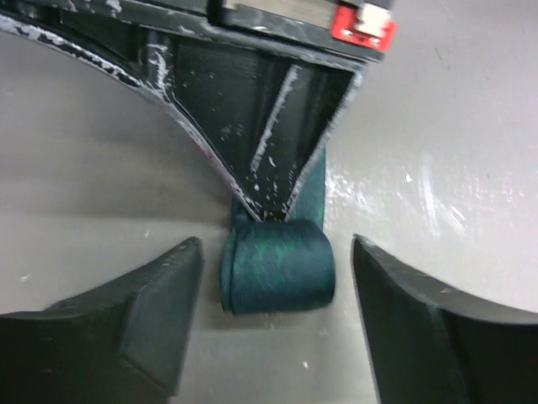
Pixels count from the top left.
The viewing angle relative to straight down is 15 deg.
